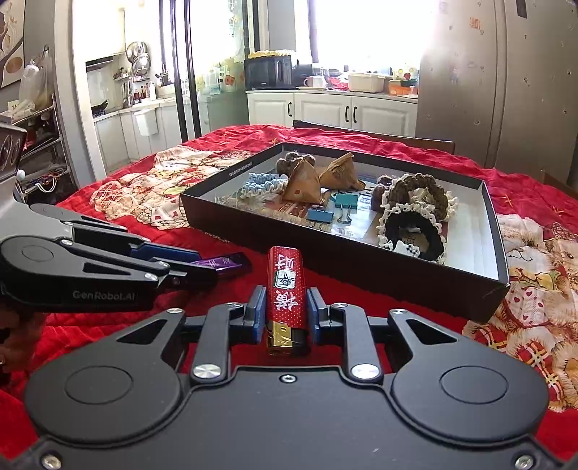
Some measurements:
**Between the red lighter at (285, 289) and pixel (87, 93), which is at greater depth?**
pixel (87, 93)

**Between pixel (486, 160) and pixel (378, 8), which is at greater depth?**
pixel (378, 8)

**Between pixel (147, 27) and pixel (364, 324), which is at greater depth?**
pixel (147, 27)

